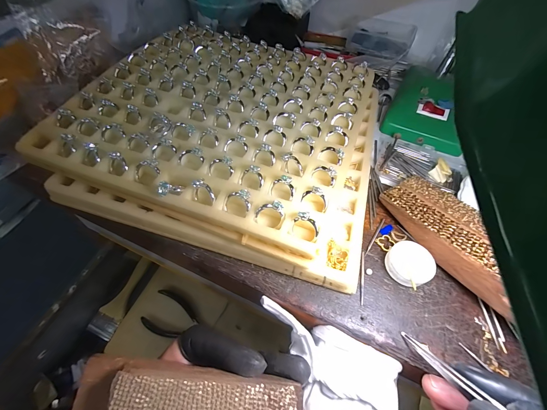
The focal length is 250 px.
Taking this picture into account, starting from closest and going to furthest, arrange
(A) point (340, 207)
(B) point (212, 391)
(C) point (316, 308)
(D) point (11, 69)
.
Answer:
(B) point (212, 391) → (C) point (316, 308) → (A) point (340, 207) → (D) point (11, 69)

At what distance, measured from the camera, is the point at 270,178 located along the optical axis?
0.196m

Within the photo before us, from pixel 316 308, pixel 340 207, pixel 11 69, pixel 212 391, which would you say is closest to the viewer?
pixel 212 391

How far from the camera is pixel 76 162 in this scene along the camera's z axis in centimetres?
20.6

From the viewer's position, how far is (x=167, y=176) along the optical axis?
194mm

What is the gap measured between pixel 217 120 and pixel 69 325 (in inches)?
14.66

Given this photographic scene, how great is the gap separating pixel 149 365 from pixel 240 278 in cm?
7.4

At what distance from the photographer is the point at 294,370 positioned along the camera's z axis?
15.4cm

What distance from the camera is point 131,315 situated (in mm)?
387

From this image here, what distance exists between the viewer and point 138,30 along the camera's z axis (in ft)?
1.011

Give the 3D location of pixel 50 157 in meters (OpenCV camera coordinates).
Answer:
(-0.183, -0.039, 0.207)

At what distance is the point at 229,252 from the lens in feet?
0.618

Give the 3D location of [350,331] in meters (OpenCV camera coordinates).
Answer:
(0.053, 0.086, 0.172)

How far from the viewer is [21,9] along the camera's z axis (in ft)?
0.727

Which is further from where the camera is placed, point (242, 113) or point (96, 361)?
point (242, 113)

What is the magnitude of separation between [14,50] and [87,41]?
0.062m

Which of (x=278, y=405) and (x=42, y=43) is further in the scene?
(x=42, y=43)

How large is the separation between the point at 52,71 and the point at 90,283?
27.5 centimetres

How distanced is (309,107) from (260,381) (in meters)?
0.230

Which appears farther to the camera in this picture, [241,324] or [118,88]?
[241,324]

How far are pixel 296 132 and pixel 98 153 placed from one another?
164mm

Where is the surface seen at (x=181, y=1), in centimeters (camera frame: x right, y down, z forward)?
(-13.2, -29.4, 36.4)

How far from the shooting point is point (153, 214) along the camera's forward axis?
197mm
